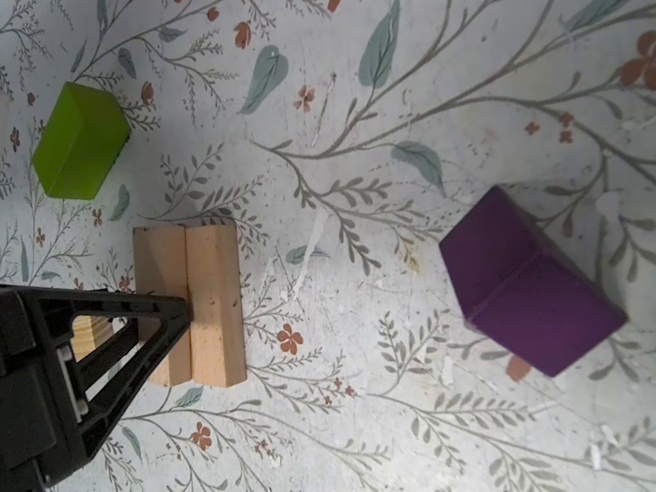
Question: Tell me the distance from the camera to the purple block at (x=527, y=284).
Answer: 129 mm

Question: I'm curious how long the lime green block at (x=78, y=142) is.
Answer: 69 mm

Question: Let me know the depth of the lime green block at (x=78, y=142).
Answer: 257 mm

